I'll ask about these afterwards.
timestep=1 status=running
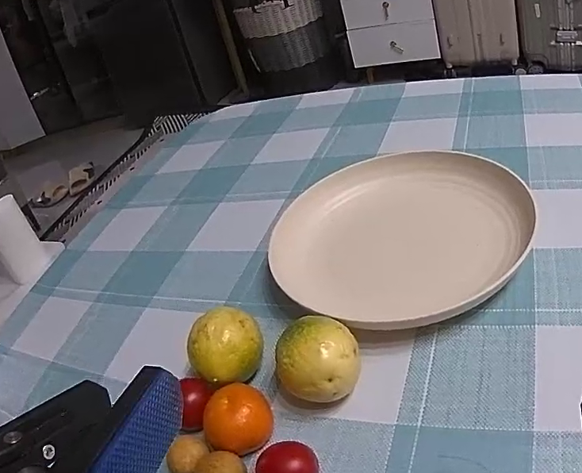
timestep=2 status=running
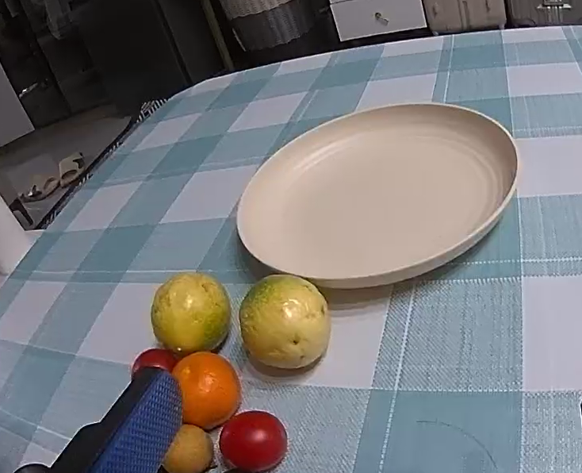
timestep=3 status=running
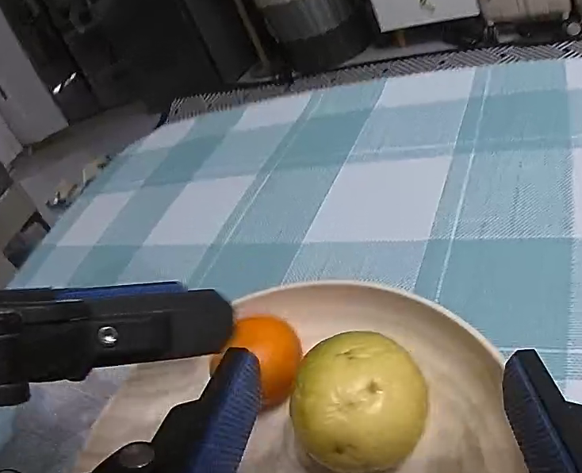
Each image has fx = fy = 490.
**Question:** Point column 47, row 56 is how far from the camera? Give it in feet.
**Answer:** Roughly 8 feet

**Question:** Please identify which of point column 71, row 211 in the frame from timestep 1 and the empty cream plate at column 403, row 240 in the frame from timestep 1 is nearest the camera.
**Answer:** The empty cream plate at column 403, row 240 in the frame from timestep 1

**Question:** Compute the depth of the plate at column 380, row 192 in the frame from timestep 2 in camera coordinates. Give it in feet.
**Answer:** Roughly 1 foot

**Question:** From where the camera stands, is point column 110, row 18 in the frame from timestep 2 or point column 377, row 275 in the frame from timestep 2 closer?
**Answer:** Point column 377, row 275 in the frame from timestep 2

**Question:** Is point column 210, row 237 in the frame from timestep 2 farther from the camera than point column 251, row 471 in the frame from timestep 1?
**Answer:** Yep

